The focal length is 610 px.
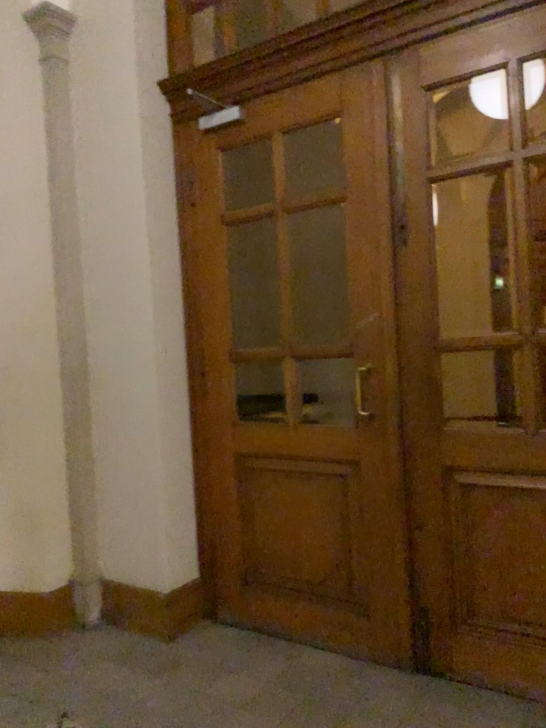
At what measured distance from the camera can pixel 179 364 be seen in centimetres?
327

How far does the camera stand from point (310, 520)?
2904mm

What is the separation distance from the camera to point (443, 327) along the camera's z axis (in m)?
2.52

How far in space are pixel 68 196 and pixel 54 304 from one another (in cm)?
58

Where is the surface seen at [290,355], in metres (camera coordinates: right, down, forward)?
(0.09, 0.00, 2.86)

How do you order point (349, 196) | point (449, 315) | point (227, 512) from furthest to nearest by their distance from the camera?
point (227, 512), point (349, 196), point (449, 315)

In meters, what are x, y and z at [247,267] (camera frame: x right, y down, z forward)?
(-0.12, -0.45, 3.11)

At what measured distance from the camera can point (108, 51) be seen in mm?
3236

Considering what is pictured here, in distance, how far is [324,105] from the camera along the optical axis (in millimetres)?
2785

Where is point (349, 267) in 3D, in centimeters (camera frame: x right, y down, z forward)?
(34, -39, 269)

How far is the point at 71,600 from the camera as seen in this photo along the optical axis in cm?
327

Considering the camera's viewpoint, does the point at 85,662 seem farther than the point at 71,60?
No

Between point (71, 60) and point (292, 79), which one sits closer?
point (292, 79)

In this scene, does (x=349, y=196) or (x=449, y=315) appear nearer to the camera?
(x=449, y=315)

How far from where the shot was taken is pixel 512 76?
7.59 ft

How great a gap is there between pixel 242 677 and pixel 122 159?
2.53m

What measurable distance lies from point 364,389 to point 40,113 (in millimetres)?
2271

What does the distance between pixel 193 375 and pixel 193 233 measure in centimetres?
76

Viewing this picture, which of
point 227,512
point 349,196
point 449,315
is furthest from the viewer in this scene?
point 227,512

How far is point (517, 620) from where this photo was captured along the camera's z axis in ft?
7.91

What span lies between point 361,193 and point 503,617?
1.85 metres

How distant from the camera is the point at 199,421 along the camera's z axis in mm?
3260

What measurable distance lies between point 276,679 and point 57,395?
1792 mm
